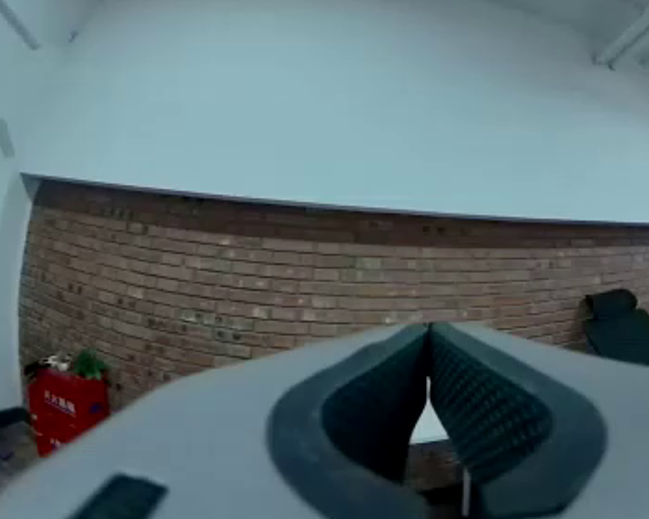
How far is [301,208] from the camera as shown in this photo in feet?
4.205

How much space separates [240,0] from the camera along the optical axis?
1.263m

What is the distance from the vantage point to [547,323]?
1140 mm

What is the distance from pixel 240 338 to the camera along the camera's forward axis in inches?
49.67

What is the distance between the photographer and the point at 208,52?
124.0 centimetres

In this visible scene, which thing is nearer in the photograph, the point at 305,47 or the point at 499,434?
the point at 499,434

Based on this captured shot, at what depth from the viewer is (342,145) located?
1148 millimetres

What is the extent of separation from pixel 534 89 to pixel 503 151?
558 millimetres

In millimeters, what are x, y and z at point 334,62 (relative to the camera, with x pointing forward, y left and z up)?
(1186, 9, 956)

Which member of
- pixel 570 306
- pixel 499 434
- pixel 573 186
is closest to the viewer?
pixel 499 434

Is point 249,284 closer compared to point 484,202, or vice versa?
point 484,202

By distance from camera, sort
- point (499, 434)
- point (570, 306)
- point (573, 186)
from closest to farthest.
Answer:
point (499, 434)
point (573, 186)
point (570, 306)

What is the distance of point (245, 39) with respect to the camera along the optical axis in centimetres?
123.1

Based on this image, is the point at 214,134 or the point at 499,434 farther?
the point at 214,134

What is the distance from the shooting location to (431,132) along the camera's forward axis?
1123 millimetres

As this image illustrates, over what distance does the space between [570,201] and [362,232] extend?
109.8cm

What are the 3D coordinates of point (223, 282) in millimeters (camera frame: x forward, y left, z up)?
(1285, 436, -106)

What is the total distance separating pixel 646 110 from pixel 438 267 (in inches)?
88.02

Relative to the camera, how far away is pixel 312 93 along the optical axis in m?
1.177

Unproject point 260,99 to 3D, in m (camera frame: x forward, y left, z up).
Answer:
(1.194, 0.333, 0.706)

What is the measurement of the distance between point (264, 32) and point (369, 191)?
1055 mm

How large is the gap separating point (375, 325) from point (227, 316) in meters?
0.627

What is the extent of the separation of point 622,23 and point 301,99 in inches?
100.96
